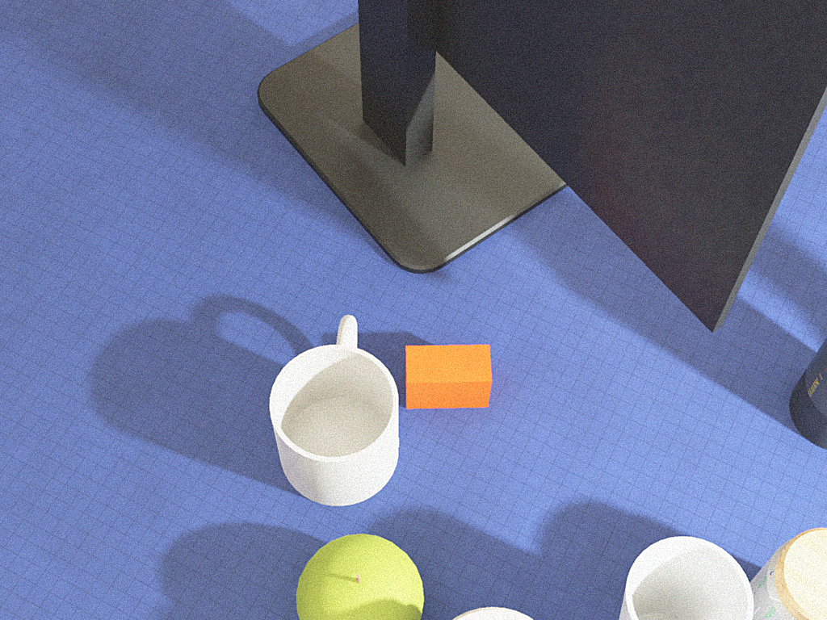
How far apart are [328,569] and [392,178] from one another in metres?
0.324

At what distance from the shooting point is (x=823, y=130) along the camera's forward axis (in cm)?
98.1

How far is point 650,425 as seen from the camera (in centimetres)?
86.0

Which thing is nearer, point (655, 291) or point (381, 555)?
point (381, 555)

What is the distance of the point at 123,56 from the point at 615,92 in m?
0.470

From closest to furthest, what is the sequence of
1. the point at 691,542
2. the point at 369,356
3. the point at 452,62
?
the point at 691,542
the point at 369,356
the point at 452,62

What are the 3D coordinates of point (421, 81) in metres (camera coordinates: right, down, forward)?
(0.006, -0.158, 0.874)

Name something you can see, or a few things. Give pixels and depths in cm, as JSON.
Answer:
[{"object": "mug", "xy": [336, 421], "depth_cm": 85.4}]

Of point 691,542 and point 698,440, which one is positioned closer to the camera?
point 691,542

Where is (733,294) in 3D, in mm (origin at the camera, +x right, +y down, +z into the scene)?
(182, -9, 720)

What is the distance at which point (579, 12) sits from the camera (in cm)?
68.6

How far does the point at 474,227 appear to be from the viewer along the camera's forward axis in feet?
3.030

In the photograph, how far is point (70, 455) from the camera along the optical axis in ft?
2.773

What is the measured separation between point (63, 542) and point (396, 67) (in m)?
0.384

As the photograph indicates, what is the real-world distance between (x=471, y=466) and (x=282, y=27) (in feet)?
1.334

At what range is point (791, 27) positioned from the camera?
1.809 ft

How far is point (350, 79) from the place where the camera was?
0.988 meters

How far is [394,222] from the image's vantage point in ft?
3.035
